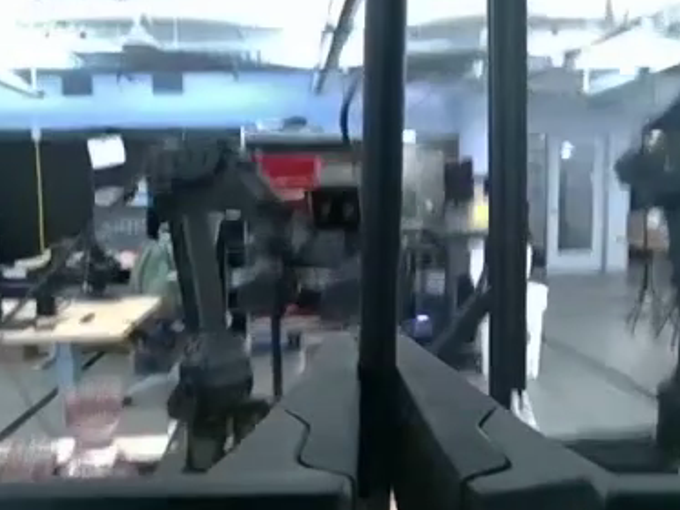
Input: Estimate how far the spot at pixel (323,61) lies from the tall black holder seen at (380,184) in the physical scene. Roughly is fine. Reply in plain English.
Output: The estimated distance from the spot at pixel (323,61) to the tall black holder seen at (380,184) is 5.4 metres.
Input: Who's farther from the camera here, the spot at pixel (323,61) or the tall black holder seen at (380,184)? Reply in plain English.
Output: Given the spot at pixel (323,61) and the tall black holder seen at (380,184), the farther one from the lens is the spot at pixel (323,61).
Input: Camera-to-spot at pixel (146,452) range? Roughly is fine. Reply in plain English.
Output: In this image, the depth of the spot at pixel (146,452) is roughly 0.8 metres.
Input: What distance separates the spot at pixel (53,292) from the camera? Roughly is fine. Reply in plain English.
Output: Measured from the camera, the spot at pixel (53,292) is 2.3 metres away.
Input: Say how far the spot at pixel (39,48) is from the spot at pixel (314,248). Roughly is fine. Reply in plain English.
Output: In the real scene, the spot at pixel (39,48) and the spot at pixel (314,248) are separated by 5.2 metres, point to point.
Input: Find the distance between the spot at pixel (39,48) and the camera. Roughly is fine. Reply in plain English.
Output: The estimated depth of the spot at pixel (39,48) from the camera is 4.8 metres.
